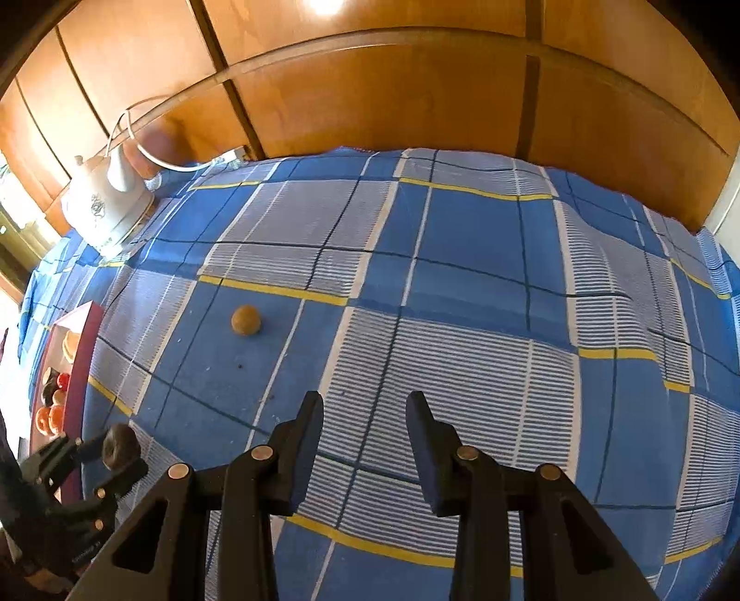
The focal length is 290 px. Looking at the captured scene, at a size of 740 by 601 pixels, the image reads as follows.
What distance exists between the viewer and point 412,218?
24.5 cm

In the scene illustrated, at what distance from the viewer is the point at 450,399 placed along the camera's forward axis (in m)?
0.169

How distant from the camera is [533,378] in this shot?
163 mm

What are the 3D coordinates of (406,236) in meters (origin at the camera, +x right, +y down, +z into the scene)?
(0.036, -0.074, 0.235)

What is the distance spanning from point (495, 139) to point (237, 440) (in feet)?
1.361

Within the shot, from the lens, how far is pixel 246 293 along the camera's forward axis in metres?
0.237

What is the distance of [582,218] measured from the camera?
0.676 ft

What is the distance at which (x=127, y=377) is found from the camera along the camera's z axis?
0.702ft

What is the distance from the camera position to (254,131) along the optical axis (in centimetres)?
34.3

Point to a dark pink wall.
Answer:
(86, 361)

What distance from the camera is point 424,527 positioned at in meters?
0.132

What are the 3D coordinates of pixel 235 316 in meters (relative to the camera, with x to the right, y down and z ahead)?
(-0.101, -0.005, 0.207)

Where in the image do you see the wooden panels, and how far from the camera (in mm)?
[416,93], 250 mm

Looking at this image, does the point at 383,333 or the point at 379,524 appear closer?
the point at 379,524

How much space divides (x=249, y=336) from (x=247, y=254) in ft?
0.303

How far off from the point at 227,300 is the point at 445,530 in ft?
0.816

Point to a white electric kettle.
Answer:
[109,211]

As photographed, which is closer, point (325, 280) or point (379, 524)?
point (379, 524)

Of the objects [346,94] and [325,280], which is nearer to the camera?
[325,280]

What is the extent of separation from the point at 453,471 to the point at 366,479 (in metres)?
0.097
